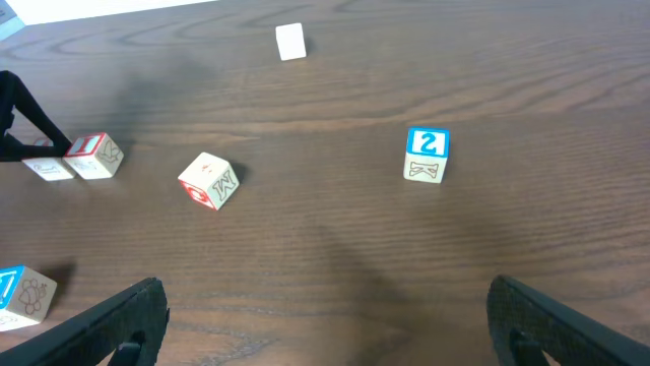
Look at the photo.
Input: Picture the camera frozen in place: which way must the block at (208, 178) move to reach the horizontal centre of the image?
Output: right
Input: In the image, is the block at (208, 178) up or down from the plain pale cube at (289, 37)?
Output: down
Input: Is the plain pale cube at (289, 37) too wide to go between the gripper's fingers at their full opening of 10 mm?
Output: yes
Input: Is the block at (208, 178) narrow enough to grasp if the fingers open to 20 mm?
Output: no
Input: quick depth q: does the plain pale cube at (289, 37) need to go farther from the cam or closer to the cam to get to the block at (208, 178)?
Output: closer
